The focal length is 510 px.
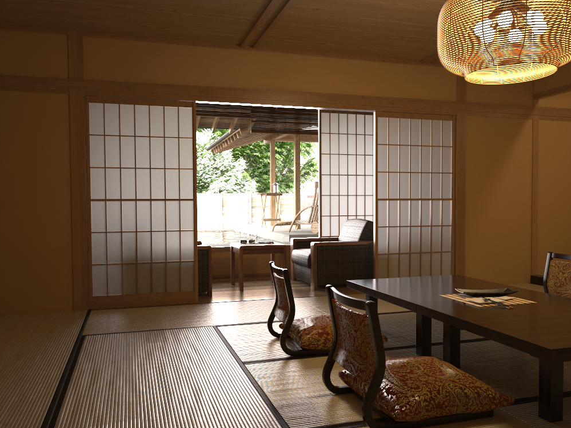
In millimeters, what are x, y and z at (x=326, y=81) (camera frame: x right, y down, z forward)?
(422, -1360, 5232)

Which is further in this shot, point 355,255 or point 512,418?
point 355,255

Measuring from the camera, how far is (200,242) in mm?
5962

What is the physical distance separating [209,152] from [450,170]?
10056mm

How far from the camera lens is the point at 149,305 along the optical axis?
4755 millimetres

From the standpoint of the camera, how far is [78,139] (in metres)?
4.53

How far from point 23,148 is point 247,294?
2533mm

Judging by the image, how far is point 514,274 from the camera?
5.96 m

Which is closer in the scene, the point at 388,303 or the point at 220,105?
the point at 388,303

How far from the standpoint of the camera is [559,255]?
4.08 metres

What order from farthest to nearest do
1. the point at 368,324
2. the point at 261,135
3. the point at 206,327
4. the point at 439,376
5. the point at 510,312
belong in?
the point at 261,135 > the point at 206,327 > the point at 510,312 > the point at 439,376 > the point at 368,324

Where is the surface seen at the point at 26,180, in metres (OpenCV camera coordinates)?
(-2.26, -0.29, 4.42)

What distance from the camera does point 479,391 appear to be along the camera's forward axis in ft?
7.17

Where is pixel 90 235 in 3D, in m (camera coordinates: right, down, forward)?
(-1.78, 0.20, 4.59)

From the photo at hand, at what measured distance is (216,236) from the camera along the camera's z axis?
32.9 feet

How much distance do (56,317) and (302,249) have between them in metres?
2.86

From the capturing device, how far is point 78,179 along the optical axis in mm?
4537

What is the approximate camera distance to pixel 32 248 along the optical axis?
4.44 meters

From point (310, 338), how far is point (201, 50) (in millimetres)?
3056

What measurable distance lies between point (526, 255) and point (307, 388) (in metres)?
4.40

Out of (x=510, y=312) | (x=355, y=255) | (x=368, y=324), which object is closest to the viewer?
(x=368, y=324)

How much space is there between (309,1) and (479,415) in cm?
311

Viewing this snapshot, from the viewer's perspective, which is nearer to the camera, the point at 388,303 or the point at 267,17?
the point at 267,17
